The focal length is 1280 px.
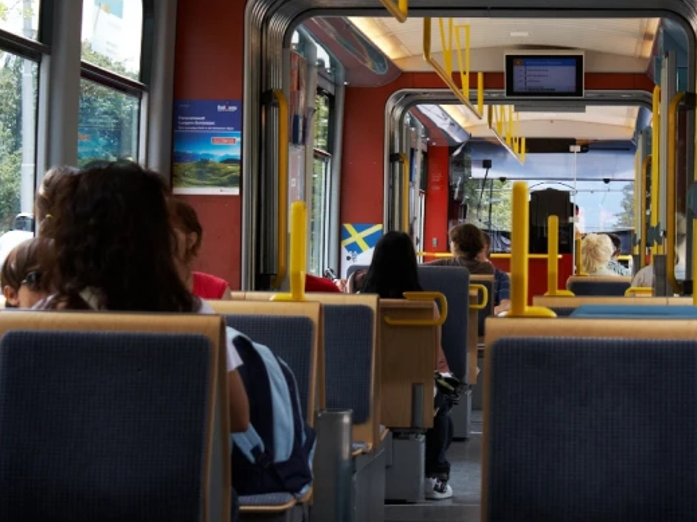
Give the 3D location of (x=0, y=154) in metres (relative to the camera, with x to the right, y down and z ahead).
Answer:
(-1.55, -0.47, 5.80)

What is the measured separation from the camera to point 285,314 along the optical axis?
4.12 m

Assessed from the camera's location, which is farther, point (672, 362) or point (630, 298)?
point (630, 298)

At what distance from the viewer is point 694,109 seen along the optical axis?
6621 mm

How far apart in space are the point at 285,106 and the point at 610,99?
6.12 metres

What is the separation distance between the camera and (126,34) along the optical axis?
745cm

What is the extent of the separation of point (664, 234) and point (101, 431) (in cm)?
511

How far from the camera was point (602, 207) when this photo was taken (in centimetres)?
2573

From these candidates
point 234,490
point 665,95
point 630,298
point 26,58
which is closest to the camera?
point 234,490

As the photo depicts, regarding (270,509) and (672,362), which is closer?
(672,362)

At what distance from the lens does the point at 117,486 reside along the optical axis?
262 cm

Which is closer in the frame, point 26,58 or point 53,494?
point 53,494

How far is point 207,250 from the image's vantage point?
7770 millimetres

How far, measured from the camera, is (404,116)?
14.6 m

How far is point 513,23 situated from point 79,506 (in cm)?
946

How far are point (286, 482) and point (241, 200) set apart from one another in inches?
176

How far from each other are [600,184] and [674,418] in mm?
23146

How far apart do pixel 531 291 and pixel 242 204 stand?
7103mm

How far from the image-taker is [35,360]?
2683mm

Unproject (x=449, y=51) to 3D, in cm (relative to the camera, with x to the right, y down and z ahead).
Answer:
(79, -164, 1000)

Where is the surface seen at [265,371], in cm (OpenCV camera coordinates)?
(-20, 27, 316)

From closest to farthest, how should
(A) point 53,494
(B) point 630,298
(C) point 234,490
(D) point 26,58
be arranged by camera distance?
1. (A) point 53,494
2. (C) point 234,490
3. (B) point 630,298
4. (D) point 26,58

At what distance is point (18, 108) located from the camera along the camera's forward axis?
5.93 meters
